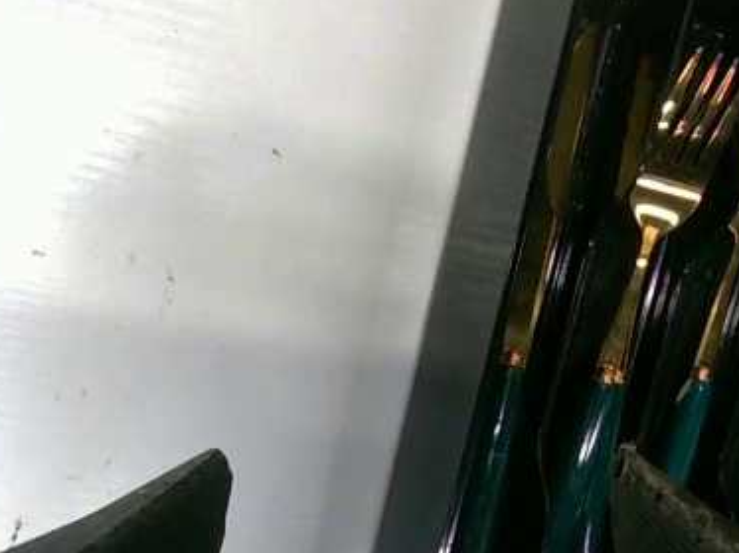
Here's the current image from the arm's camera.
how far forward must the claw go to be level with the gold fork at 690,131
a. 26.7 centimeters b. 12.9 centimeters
b

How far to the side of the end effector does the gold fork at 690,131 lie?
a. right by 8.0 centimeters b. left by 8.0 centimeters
a

